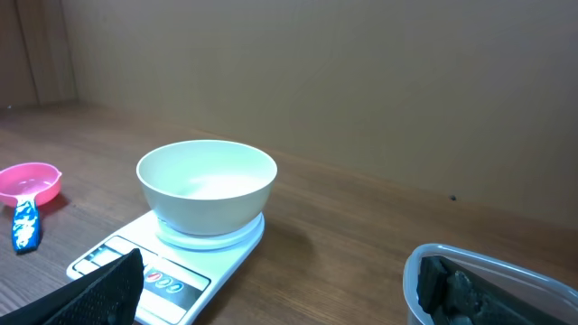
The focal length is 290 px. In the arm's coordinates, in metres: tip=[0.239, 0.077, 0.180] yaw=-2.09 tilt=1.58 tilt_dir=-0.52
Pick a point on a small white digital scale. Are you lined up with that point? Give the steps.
Small white digital scale: at (191, 263)
Going straight down, the gripper lands: below the image
Gap right in the image ≈ -0.086 m
Gap up in the image ≈ 0.173 m
Image right, in the arm's axes = (cos(yaw), sin(yaw)) = (cos(-2.09), sin(-2.09)) = (-0.496, -0.868)
Image up, in the arm's axes = (-sin(yaw), cos(yaw)) = (0.868, -0.496)
Move = gap right * image right + gap up * image up = -0.086 * (-0.496, -0.868) + 0.173 * (0.868, -0.496) = (0.193, -0.011) m
Goal = tip + move = (0.239, 0.077) + (0.193, -0.011) = (0.432, 0.066) m
Length of the move = sqrt(0.193^2 + (-0.011)^2) = 0.193 m
Lined up (within 0.02 m)? 0.193 >= 0.02, so no
